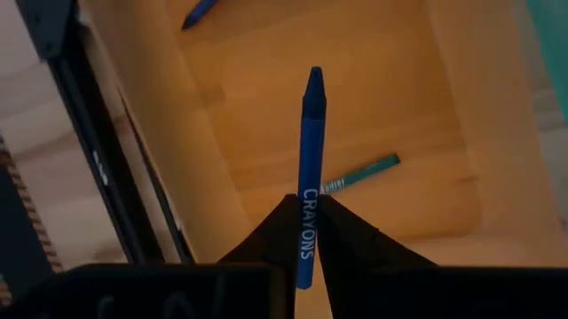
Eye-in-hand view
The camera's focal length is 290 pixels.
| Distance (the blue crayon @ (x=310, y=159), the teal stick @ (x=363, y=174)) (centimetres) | 12.4 |
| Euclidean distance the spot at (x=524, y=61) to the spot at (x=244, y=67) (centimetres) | 17.2 |
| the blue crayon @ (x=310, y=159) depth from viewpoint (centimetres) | 8.7 |
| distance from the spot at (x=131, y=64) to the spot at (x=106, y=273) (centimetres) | 22.4 |
